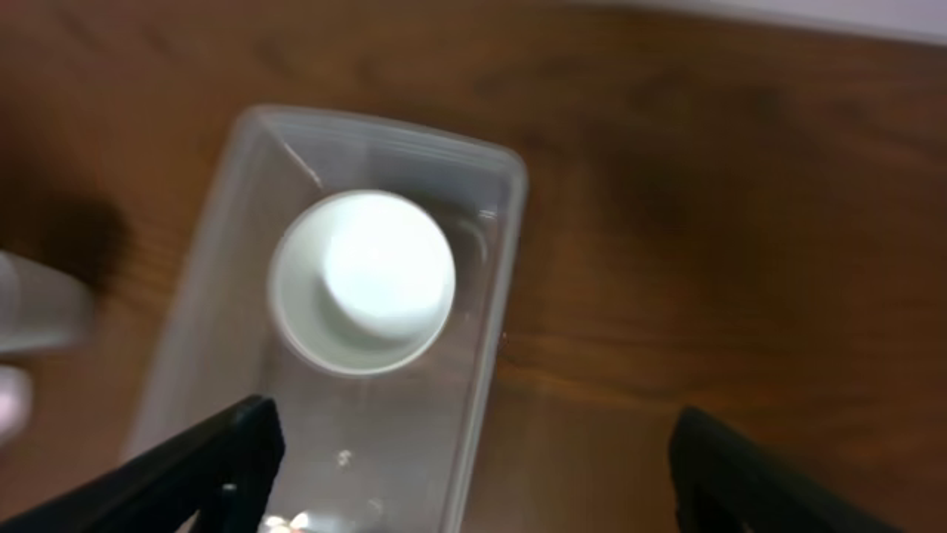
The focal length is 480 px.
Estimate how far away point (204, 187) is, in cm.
39.3
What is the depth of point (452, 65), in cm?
40.6
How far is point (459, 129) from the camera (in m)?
0.394
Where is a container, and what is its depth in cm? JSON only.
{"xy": [379, 431], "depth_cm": 35.0}
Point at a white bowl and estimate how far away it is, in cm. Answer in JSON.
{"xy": [363, 282], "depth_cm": 33.7}
